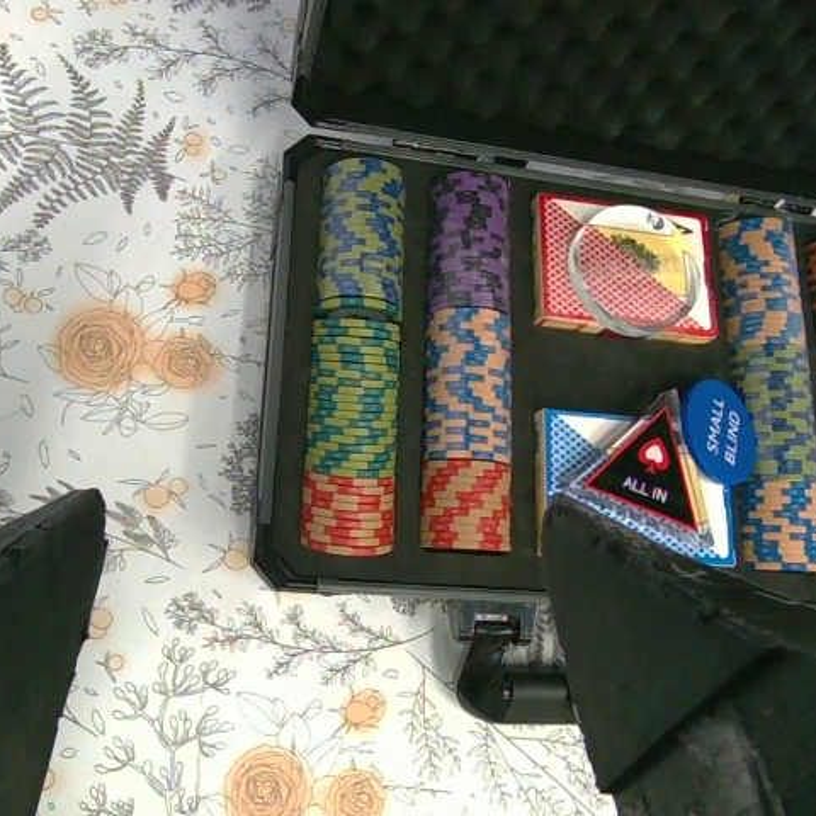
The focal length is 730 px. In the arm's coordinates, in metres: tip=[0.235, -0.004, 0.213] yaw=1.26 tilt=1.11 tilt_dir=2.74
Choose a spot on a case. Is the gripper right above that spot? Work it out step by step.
Case: pixel (798, 109)
Going straight down, the gripper lands at: (252, 548)
Error right in the picture ≈ 0.255 m
Error up in the picture ≈ 0.210 m
Picture right, in the arm's axes = (cos(yaw), sin(yaw)) = (cos(1.26), sin(1.26)) = (0.306, 0.952)
Picture up, in the arm's axes = (-sin(yaw), cos(yaw)) = (-0.952, 0.306)
Move = error right × picture right + error up × picture up = 0.255 × (0.306, 0.952) + 0.210 × (-0.952, 0.306) = (-0.122, 0.307) m
Goal = tip + move = (0.235, -0.004) + (-0.122, 0.307) = (0.113, 0.303) m
Distance to move = √((-0.122)² + 0.307²) = 0.330 m
Lined up (within 0.02 m)? 0.330 ≥ 0.02, so no
